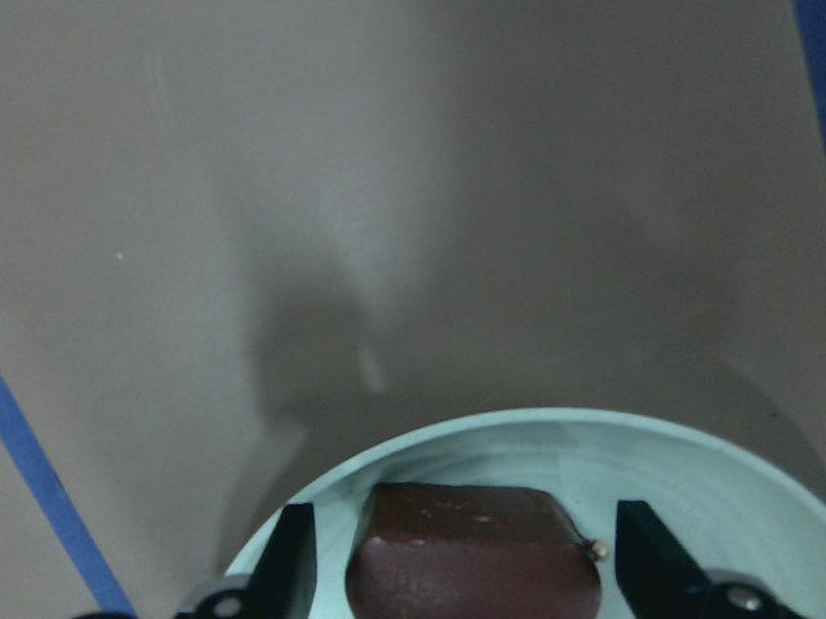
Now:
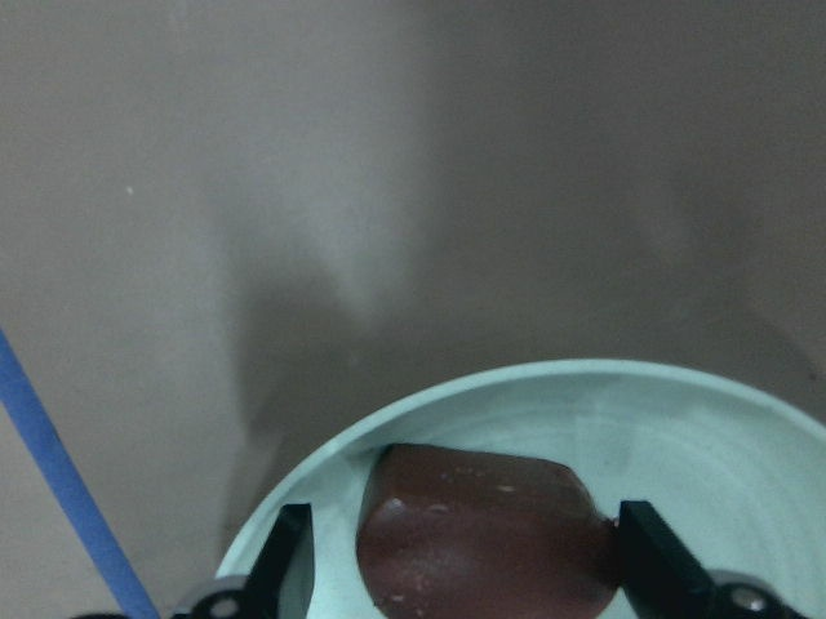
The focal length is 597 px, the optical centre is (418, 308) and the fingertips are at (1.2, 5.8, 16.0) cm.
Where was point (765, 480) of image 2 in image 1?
[734, 518]
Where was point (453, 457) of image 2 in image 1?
[434, 493]
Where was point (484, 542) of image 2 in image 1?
[461, 573]
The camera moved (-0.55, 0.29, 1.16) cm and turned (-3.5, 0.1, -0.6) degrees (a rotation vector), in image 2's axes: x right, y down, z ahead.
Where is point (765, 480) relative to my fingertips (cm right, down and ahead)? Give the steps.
In image 1: (734, 518)
Lens distortion: small
With the camera's turn undone = (734, 518) rotated by (3.5, -0.1, 0.6) degrees = (725, 481)
Disparity in x = 725 − 765 = -40 px
Pixels from centre = 725 − 418 = 307 px
Depth = (focal length × move right − pixels from centre × move ahead) ÷ disparity = (597 × (-0.55) − 307 × 1.16) ÷ (-40) = (-328.35 − 356.12) ÷ (-40) = -684.47 ÷ (-40) = 17.1 cm
Right of the camera = (x − centre x) × depth ÷ focal length = (765 − 418) × 17.1 ÷ 597 = 9.9 cm
Down from the camera = (y − centre y) × depth ÷ focal length = (480 − 308) × 17.1 ÷ 597 = 4.9 cm
From the fingertips = (right, down, depth) − fingertips = (9.9, 4.9, 17.1) − (1.2, 5.8, 16.0) = (8.7, -0.9, 1.1) cm
Would closing now pinch that exact spot? no
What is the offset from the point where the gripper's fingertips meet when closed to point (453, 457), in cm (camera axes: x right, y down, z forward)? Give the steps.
In image 1: (434, 493)
Lens distortion: small
With the camera's turn undone = (434, 493) rotated by (3.5, -0.1, 0.6) degrees = (431, 454)
Disparity in x = 431 − 453 = -22 px
Pixels from centre = 431 − 418 = 13 px
Depth = (focal length × move right − pixels from centre × move ahead) ÷ disparity = (597 × (-0.55) − 13 × 1.16) ÷ (-22) = (-328.35 − 15.08) ÷ (-22) = -343.43 ÷ (-22) = 15.6 cm
Right of the camera = (x − centre x) × depth ÷ focal length = (453 − 418) × 15.6 ÷ 597 = 0.9 cm
Down from the camera = (y − centre y) × depth ÷ focal length = (457 − 308) × 15.6 ÷ 597 = 3.9 cm
From the fingertips = (right, down, depth) − fingertips = (0.9, 3.9, 15.6) − (1.2, 5.8, 16.0) = (-0.3, -1.9, -0.4) cm
Would closing now pinch that exact spot? no
